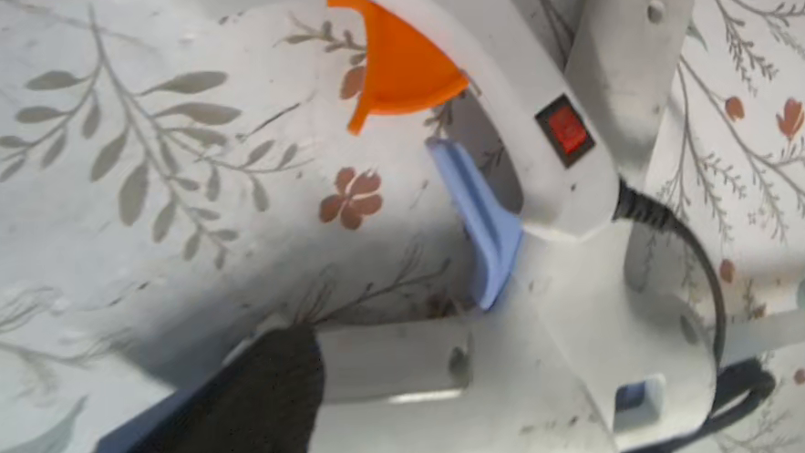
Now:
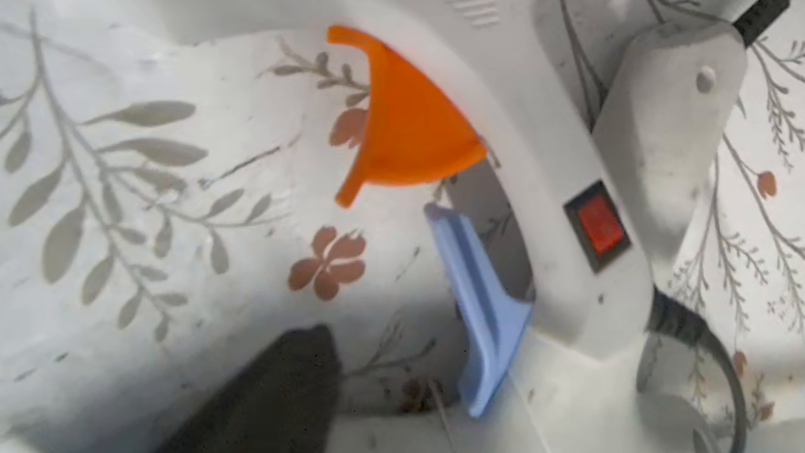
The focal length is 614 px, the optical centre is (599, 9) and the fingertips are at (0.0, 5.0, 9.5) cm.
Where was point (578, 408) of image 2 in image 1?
[573, 295]
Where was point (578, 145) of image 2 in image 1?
[546, 71]
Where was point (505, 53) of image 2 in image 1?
out of view
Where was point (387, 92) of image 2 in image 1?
[379, 41]
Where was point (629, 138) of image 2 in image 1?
[594, 68]
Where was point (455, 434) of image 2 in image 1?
[471, 325]
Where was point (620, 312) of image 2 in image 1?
[590, 196]
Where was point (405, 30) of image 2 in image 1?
out of view
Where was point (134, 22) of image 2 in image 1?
[172, 5]
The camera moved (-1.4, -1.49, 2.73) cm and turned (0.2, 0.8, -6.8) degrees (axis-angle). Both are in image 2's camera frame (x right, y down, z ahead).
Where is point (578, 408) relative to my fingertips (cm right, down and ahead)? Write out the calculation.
Same point in image 1: (573, 295)
Lens distortion: small
Without the rotation = (573, 295) rotated by (-0.2, -0.8, 6.8) degrees = (530, 292)
Shift in y = 292 - 408 = -116 px
Pixels from centre = 292 - 9 = 283 px
Depth = (focal length * move down - pixels from centre * move ahead) / shift = (614 * (-1.49) - 283 * 2.73) / (-116) = (-914.86 - 772.59) / (-116) = -1687.45 / (-116) = 14.5 cm
Right of the camera ≈ -0.5 cm
Down from the camera ≈ 8.8 cm
Offset = (right, down, depth) - fingertips = (-0.5, 8.8, 14.5) - (0.0, 5.0, 9.5) = (-0.5, 3.8, 5.0) cm
Between the fingers? no
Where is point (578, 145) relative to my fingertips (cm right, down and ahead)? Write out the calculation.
Same point in image 1: (546, 71)
Lens distortion: small
Without the rotation = (546, 71) rotated by (-0.2, -0.8, 6.8) degrees = (530, 66)
Shift in y = 66 - 145 = -79 px
Pixels from centre = 66 - 9 = 57 px
Depth = (focal length * move down - pixels from centre * move ahead) / shift = (614 * (-1.49) - 57 * 2.73) / (-79) = (-914.86 - 155.61) / (-79) = -1070.47 / (-79) = 13.6 cm
Right of the camera ≈ -0.4 cm
Down from the camera ≈ 2.8 cm
Offset = (right, down, depth) - fingertips = (-0.4, 2.8, 13.6) - (0.0, 5.0, 9.5) = (-0.4, -2.2, 4.1) cm
Between the fingers? no
